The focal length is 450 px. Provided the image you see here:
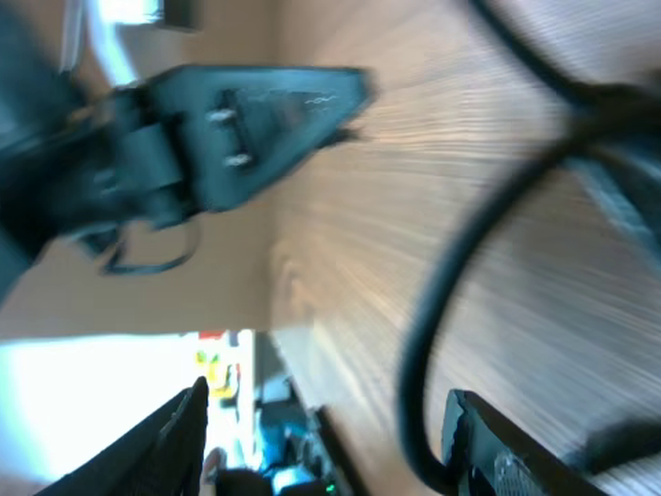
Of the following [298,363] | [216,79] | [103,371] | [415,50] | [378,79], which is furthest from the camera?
[103,371]

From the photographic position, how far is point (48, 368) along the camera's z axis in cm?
219.6

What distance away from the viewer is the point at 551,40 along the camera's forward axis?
214 millimetres

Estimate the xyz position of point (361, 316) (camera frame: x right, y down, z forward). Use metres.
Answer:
(0.032, 0.071, 0.467)

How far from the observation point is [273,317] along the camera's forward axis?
96.2cm

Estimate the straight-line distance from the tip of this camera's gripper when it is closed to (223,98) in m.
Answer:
0.150

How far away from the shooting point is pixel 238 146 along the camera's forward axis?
202 millimetres

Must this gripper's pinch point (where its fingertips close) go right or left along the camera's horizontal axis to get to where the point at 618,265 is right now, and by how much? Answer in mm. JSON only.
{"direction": "right", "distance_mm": 121}

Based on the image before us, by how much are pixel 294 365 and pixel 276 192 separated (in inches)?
12.88

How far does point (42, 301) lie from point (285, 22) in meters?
0.685

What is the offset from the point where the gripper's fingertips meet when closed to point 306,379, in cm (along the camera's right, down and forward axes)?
(-3.8, 17.2, 60.8)

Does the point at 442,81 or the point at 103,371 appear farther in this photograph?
the point at 103,371

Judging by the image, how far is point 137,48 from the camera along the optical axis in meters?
0.207

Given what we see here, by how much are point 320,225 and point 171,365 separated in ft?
6.870

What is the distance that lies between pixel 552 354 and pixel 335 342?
354 millimetres

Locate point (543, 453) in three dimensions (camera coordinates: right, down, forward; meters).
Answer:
(0.032, 0.031, 0.066)

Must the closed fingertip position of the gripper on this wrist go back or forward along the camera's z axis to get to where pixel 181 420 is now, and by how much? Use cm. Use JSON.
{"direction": "back", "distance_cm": 1.7}

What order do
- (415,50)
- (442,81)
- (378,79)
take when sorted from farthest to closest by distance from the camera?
(378,79) → (415,50) → (442,81)

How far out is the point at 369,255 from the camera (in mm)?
440

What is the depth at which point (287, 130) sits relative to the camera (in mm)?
198

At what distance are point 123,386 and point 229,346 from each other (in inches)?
23.13

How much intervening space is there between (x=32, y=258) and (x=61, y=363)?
235.7cm

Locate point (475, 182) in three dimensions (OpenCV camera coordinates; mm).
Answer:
(89, -40, 274)

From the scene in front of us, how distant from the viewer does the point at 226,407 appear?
8.049ft

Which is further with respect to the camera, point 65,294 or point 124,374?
point 124,374

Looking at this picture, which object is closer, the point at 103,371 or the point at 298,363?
the point at 298,363

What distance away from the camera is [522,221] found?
238 mm
